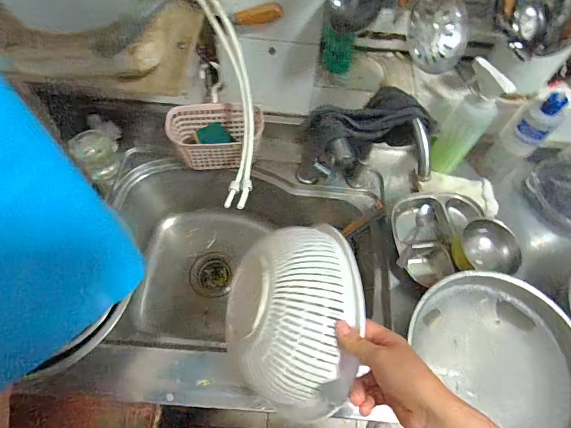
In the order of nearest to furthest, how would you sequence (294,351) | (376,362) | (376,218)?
(376,362) < (294,351) < (376,218)

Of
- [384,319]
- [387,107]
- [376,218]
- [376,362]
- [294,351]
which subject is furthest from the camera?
[376,218]

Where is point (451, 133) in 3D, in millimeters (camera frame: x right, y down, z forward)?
(315, -154, 701)

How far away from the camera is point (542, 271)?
26.23 inches

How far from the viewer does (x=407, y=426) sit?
0.34 metres

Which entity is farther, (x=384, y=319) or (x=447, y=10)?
(x=384, y=319)

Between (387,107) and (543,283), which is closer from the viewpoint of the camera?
(387,107)

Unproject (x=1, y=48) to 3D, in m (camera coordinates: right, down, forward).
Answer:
(-0.321, -0.187, 0.421)

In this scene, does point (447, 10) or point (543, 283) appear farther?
point (543, 283)

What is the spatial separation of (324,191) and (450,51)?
0.35 metres

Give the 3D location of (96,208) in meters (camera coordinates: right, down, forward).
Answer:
(-0.368, -0.010, 0.725)

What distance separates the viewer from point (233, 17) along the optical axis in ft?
1.89

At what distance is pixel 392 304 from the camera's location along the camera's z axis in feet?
2.08

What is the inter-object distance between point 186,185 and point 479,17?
638 millimetres

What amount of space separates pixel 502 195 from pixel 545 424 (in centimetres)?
43.4

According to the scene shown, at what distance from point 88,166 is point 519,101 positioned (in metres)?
0.83

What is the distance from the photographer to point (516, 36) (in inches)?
23.40

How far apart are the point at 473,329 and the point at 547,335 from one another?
10.7cm

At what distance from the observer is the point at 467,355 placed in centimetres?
56.5

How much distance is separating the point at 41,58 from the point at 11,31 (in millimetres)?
38

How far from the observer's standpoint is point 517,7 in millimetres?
592

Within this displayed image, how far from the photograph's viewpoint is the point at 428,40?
0.53 m

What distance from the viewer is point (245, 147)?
0.66m
